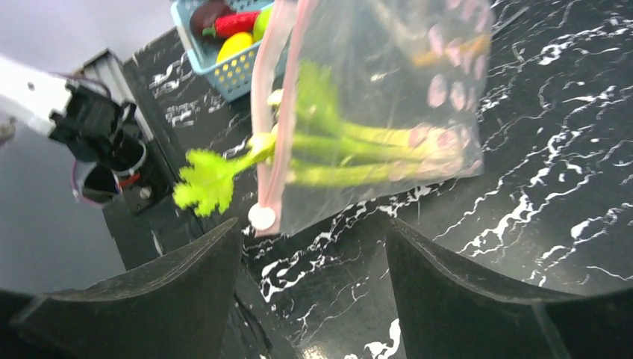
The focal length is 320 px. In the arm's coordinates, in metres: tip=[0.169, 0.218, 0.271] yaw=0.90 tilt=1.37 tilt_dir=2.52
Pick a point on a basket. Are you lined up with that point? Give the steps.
Basket: at (227, 74)
Spot straight below the gripper: (362, 302)
Gap right in the picture ~ -0.179 m
Gap up in the picture ~ 0.333 m
Picture right, in the arm's axes = (cos(yaw), sin(yaw)) = (cos(0.90), sin(0.90)) = (0.622, 0.783)
Picture up, in the arm's axes = (-sin(yaw), cos(yaw)) = (-0.783, 0.622)
Move = gap right * picture right + gap up * picture up = -0.179 * (0.622, 0.783) + 0.333 * (-0.783, 0.622) = (-0.372, 0.067) m
New position = tip + move = (0.169, 0.218) + (-0.372, 0.067) = (-0.203, 0.285) m
Distance to move = sqrt((-0.372)**2 + 0.067**2) = 0.378 m
Lined up (within 0.02 m)? 0.378 >= 0.02, so no
